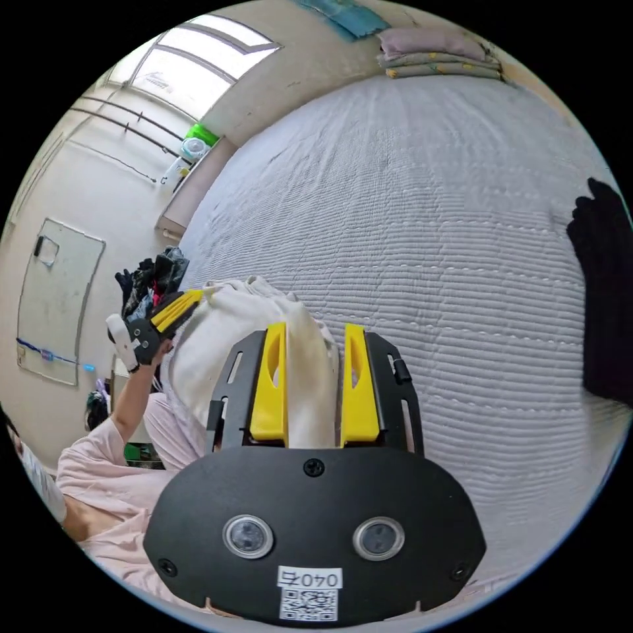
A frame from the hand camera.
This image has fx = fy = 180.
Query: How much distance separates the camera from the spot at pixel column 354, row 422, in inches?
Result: about 2.5 in
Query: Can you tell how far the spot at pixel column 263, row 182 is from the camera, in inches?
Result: about 19.2 in
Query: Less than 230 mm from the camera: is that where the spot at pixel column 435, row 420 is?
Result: yes
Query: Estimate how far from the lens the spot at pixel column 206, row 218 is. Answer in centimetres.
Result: about 77.2 cm
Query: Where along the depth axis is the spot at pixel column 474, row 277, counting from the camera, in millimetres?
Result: about 140 mm
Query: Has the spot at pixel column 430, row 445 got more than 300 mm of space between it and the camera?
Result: no
